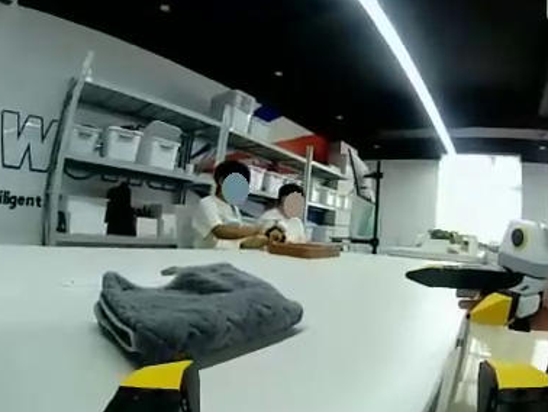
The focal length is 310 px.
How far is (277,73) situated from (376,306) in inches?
134.17

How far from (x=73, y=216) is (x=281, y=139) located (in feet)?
10.41

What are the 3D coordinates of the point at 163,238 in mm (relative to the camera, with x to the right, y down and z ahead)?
(-997, 268, 2607)

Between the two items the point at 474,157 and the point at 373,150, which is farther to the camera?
the point at 373,150

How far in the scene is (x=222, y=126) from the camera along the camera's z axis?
2.82m

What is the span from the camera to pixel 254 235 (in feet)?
5.52

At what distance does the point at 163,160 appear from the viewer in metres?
2.39

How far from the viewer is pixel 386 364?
0.945ft

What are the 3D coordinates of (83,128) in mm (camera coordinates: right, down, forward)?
(-1482, -604, 1968)

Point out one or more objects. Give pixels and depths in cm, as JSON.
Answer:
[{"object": "grey folded towel", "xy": [206, 303], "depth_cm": 32.3}]

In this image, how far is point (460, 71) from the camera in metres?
2.90

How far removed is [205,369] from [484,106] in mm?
4728

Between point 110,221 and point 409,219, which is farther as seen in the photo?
point 409,219

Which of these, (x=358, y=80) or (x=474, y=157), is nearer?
(x=358, y=80)

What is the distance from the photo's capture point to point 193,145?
3.29m

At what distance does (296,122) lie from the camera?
469.6 cm

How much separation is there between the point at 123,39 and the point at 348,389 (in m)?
3.41

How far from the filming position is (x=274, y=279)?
78.8 centimetres
